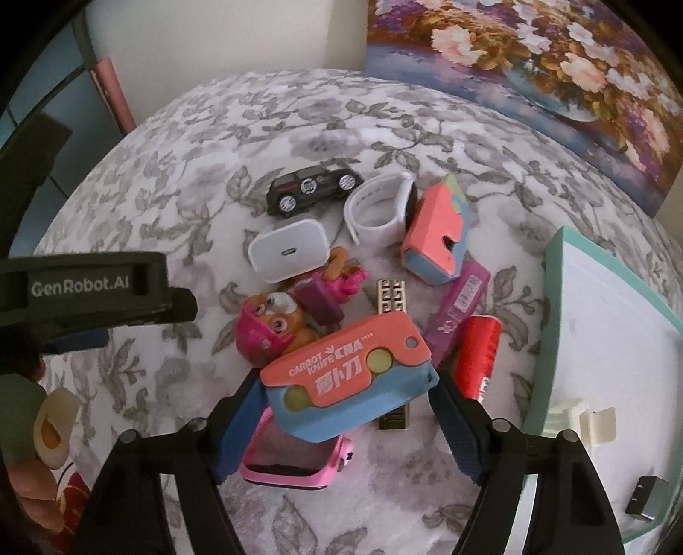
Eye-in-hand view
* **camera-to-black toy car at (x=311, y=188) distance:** 16.4 cm
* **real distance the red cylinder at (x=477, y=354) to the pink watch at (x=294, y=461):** 11.1 cm
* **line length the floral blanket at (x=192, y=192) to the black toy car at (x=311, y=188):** 14.6 cm
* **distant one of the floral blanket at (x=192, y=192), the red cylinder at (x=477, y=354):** The floral blanket
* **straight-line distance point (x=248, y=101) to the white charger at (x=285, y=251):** 36.9 cm
